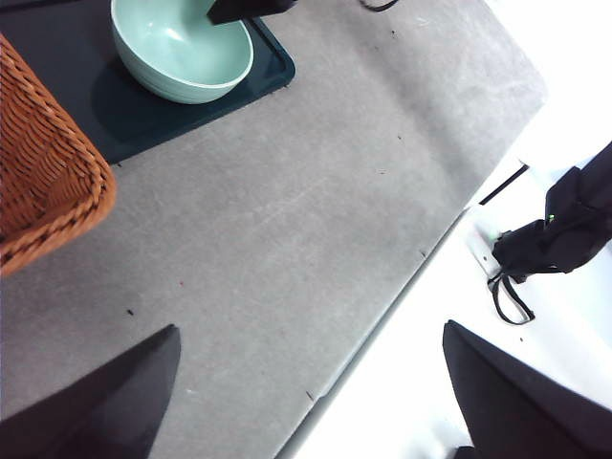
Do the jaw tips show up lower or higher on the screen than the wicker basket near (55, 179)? lower
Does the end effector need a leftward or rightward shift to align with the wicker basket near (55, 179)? left
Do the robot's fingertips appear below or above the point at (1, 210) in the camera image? below
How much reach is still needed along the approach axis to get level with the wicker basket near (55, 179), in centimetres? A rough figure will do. 18 cm
